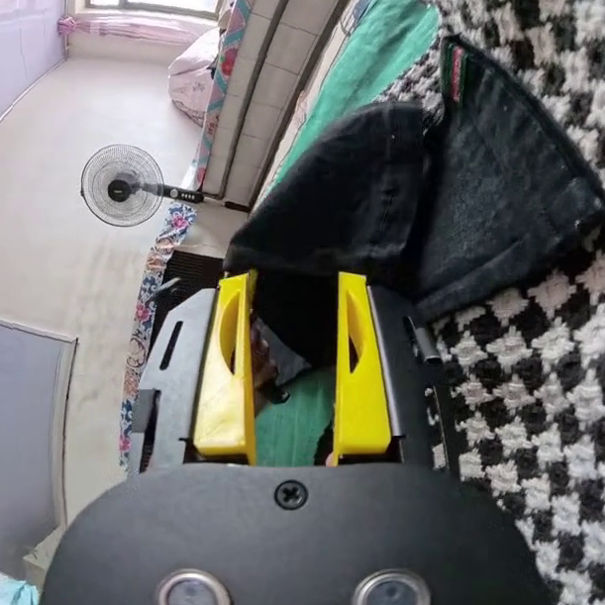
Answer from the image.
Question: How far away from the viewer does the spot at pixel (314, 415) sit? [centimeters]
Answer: 42.0cm

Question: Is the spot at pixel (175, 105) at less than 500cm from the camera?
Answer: Yep

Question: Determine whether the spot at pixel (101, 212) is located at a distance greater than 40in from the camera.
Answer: Yep

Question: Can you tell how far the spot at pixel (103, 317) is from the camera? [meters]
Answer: 1.610m

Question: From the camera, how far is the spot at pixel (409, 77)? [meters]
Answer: 0.205m

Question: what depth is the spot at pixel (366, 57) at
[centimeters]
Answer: 35.9cm

